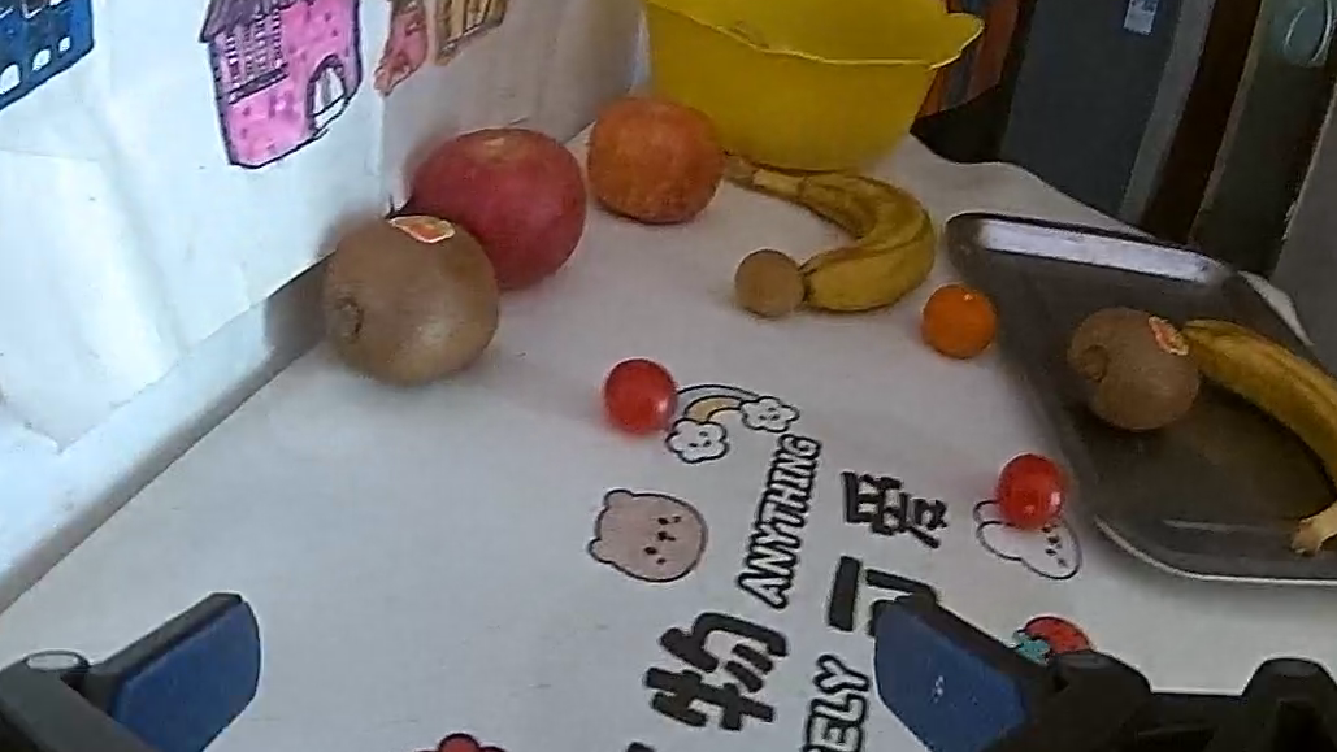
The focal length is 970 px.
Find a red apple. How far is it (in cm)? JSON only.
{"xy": [507, 186], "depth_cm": 36.1}
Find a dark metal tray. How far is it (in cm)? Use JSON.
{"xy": [1207, 498], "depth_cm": 32.5}
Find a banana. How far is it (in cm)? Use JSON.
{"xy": [1244, 363], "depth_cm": 37.3}
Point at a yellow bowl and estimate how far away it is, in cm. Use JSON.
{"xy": [810, 75], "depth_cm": 48.3}
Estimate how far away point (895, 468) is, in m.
0.321
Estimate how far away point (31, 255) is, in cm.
19.2
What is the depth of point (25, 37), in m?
0.176
